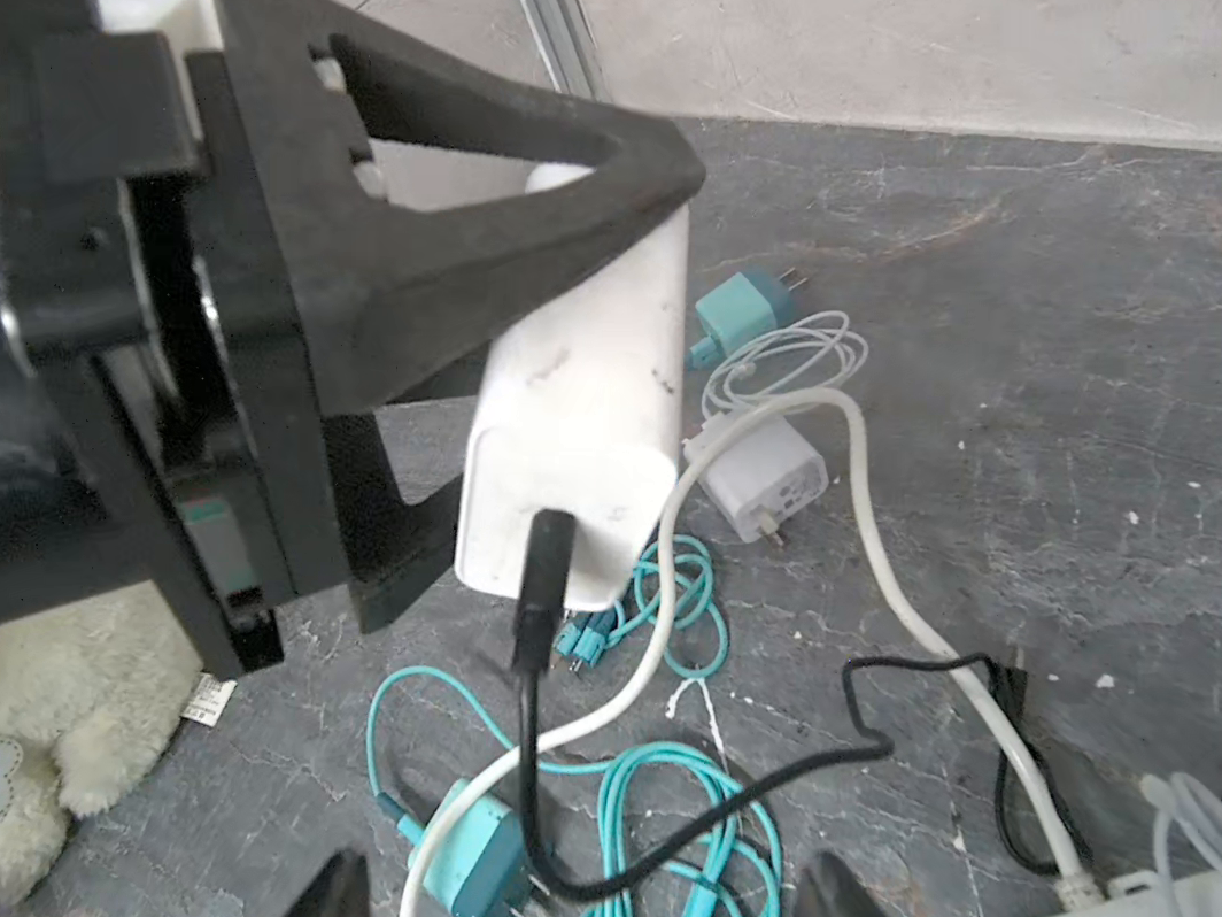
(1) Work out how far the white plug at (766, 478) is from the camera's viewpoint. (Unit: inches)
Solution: 14.2
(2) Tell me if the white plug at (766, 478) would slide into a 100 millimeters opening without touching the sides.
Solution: yes
